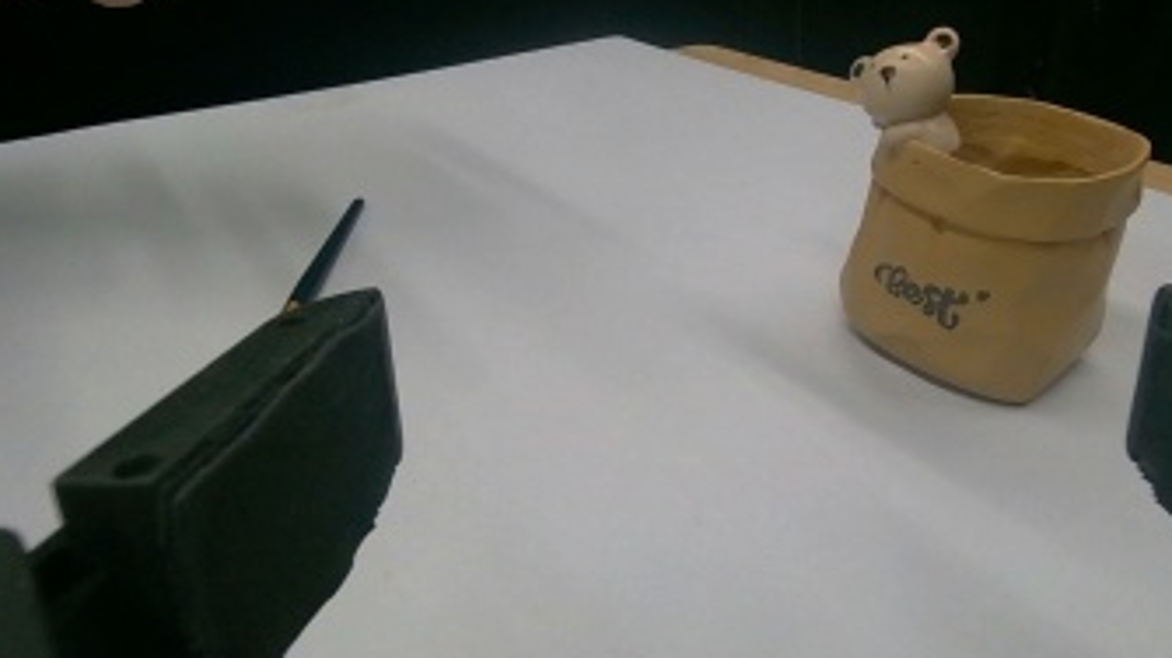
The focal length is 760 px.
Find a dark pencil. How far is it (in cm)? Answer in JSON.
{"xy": [323, 264], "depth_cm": 32.2}
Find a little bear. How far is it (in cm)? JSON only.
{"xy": [907, 78], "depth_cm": 22.1}
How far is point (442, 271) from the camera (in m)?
0.33
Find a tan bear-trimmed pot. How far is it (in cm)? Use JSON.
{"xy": [977, 267], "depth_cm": 22.1}
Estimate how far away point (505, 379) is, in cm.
25.7
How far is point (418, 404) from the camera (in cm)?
24.6
